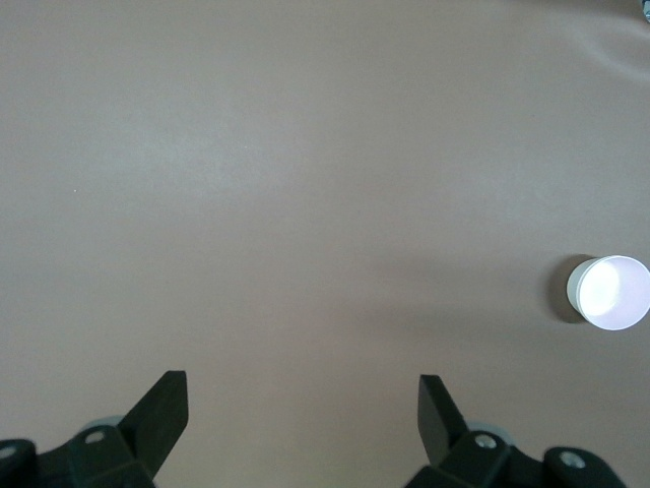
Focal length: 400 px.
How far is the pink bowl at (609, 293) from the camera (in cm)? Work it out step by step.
Physical size ≈ 11.8 cm
Edge pixels: (607, 256), (607, 329)
Size in the image = 329 - 256 = 73 px
Distance from the camera = focal length × physical size / size in the image = 400 × 11.8 / 73 = 64.7 cm
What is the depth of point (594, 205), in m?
0.650
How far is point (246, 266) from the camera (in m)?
0.649
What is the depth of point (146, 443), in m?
0.121
